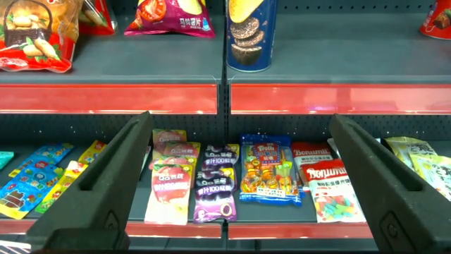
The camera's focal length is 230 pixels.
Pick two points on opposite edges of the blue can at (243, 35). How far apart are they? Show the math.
Real size ≈ 6.0 cm
Endpoints: (227, 35), (273, 35)
Size in pixels = 273 - 227 = 46 px
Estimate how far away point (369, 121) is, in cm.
75.7
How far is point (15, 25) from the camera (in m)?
0.322
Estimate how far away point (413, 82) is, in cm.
29.0
